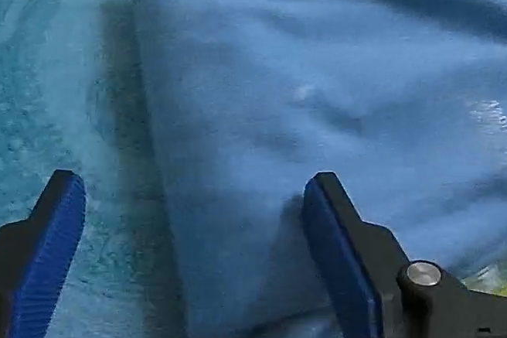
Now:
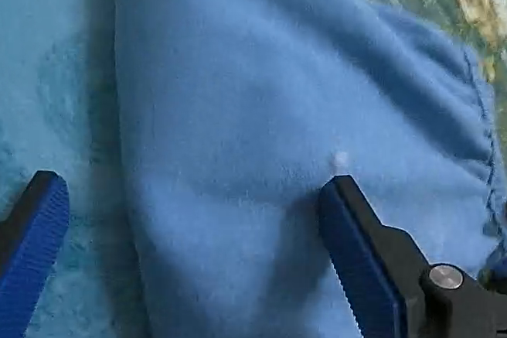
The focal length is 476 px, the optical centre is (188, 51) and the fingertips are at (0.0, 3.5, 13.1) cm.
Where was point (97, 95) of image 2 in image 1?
[134, 110]
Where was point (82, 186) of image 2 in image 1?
[125, 171]
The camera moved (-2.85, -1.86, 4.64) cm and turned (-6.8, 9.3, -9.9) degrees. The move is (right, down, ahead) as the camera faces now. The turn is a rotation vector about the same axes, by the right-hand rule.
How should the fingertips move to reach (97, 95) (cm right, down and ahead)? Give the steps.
Same point in image 1: (134, 110)
Lens distortion: small
Corrected for the turn = (134, 110) rotated by (6.8, -9.3, 9.9) degrees = (50, 37)
Shift in y = 37 − 95 = -58 px
Pixels from centre = 37 − 51 = -14 px
Depth = (focal length × move down − pixels from centre × move ahead) ÷ shift = (476 × (-1.86) − (-14) × 4.64) ÷ (-58) = (-885.36 − (-64.96)) ÷ (-58) = -820.4 ÷ (-58) = 14.1 cm
Right of the camera = (x − centre x) × depth ÷ focal length = (97 − 188) × 14.1 ÷ 476 = -2.7 cm
Down from the camera = (y − centre y) × depth ÷ focal length = (95 − 51) × 14.1 ÷ 476 = 1.3 cm
From the fingertips = (right, down, depth) − fingertips = (-2.7, 1.3, 14.1) − (0.0, 3.5, 13.1) = (-2.7, -2.2, 1.0) cm
Would the fingertips close on that exact spot? no
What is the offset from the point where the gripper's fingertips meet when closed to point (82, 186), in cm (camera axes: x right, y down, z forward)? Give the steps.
Same point in image 1: (125, 171)
Lens distortion: small
Corrected for the turn = (125, 171) rotated by (6.8, -9.3, 9.9) degrees = (31, 97)
Shift in y = 97 − 186 = -89 px
Pixels from centre = 97 − 51 = 46 px
Depth = (focal length × move down − pixels from centre × move ahead) ÷ shift = (476 × (-1.86) − 46 × 4.64) ÷ (-89) = (-885.36 − 213.44) ÷ (-89) = -1098.8 ÷ (-89) = 12.3 cm
Right of the camera ≈ -2.9 cm
Down from the camera ≈ 3.7 cm
From the fingertips = (right, down, depth) − fingertips = (-2.9, 3.7, 12.3) − (0.0, 3.5, 13.1) = (-2.9, 0.2, -0.8) cm
Would the fingertips close on that exact spot? maybe
